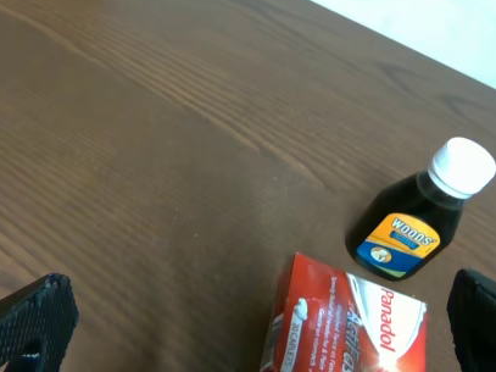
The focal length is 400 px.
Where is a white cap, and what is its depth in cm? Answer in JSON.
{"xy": [462, 168], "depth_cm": 21.3}
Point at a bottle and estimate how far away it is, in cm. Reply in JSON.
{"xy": [402, 232], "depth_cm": 24.8}
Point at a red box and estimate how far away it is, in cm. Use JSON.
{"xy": [349, 325], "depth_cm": 21.4}
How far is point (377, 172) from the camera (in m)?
0.36
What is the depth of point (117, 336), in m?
0.21
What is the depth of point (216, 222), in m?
0.28
